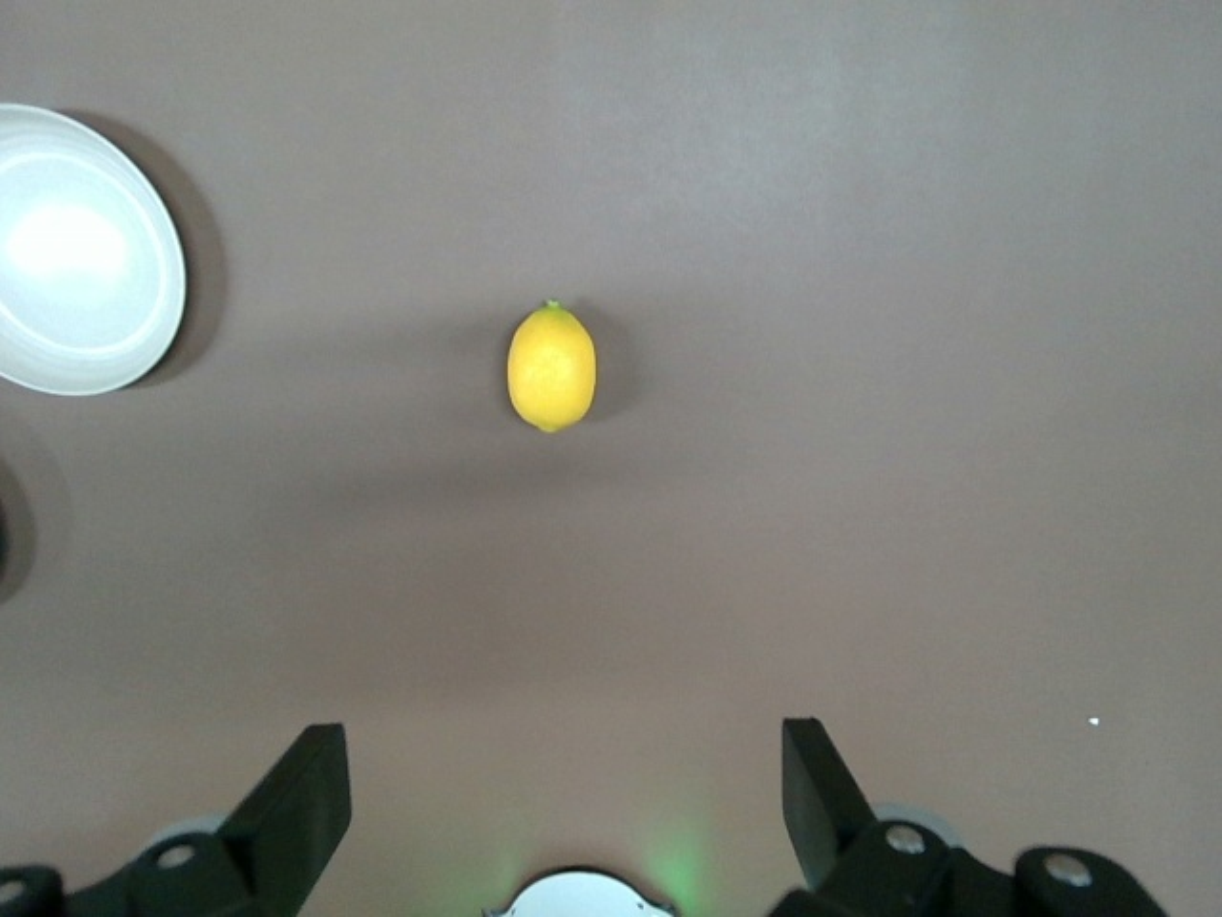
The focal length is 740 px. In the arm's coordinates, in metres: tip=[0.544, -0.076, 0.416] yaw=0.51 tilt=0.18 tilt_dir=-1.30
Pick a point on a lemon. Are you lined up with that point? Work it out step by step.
Lemon: at (554, 344)
Where the gripper would land: (619, 381)
Offset right in the picture: about -0.042 m
Offset up in the picture: about 0.036 m
Picture right, in the arm's axes = (cos(yaw), sin(yaw)) = (cos(0.51), sin(0.51)) = (0.873, 0.488)
Picture up, in the arm's axes = (-sin(yaw), cos(yaw)) = (-0.488, 0.873)
Move = offset right * picture right + offset up * picture up = -0.042 * (0.873, 0.488) + 0.036 * (-0.488, 0.873) = (-0.054, 0.011) m
Target = tip + move = (0.544, -0.076) + (-0.054, 0.011) = (0.490, -0.065) m
Length of the move = sqrt((-0.054)^2 + 0.011^2) = 0.055 m
Lined up (within 0.02 m)? 0.055 >= 0.02, so no
